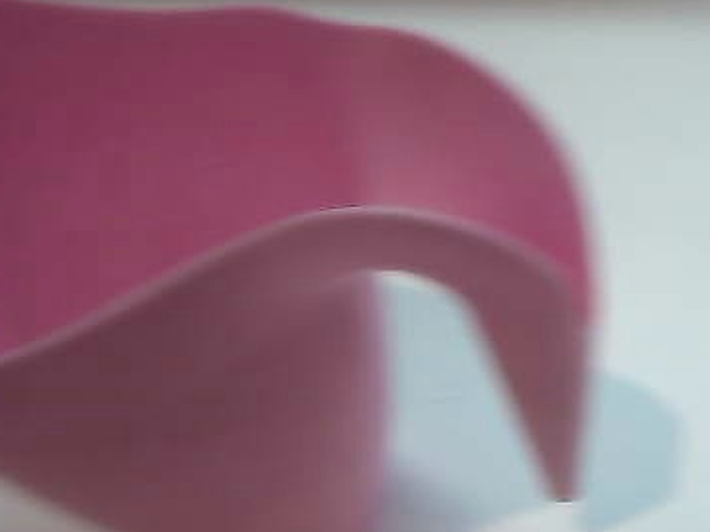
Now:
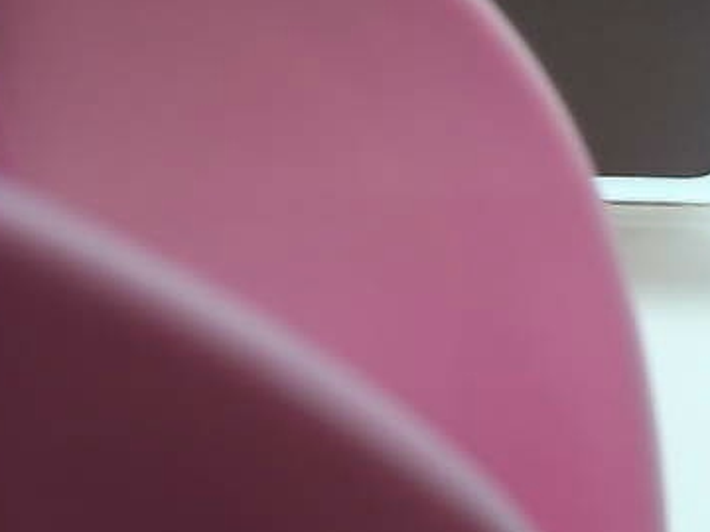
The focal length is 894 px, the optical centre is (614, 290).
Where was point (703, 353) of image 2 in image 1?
[699, 65]
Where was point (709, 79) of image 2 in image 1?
out of view
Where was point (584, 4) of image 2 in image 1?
out of view
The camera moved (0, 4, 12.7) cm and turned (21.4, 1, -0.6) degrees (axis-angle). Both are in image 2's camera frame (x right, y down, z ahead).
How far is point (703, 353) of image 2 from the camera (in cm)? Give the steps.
In image 1: (699, 65)
Lens distortion: small
With the camera's turn undone = (699, 65) rotated by (-21.4, -1, 0.6) degrees = (682, 405)
Shift in y = 405 - 353 = 52 px
Pixels from centre = 405 - 290 = 115 px
Depth = (focal length * move down - pixels from centre * move ahead) / shift = (894 * 4 - 115 * 12.7) / 52 = (3576 - 1460.5) / 52 = 2115.5 / 52 = 40.7 cm
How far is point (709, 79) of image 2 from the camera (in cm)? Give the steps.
In image 1: out of view, so can't triangulate
Depth by eye ≈ 47.5 cm
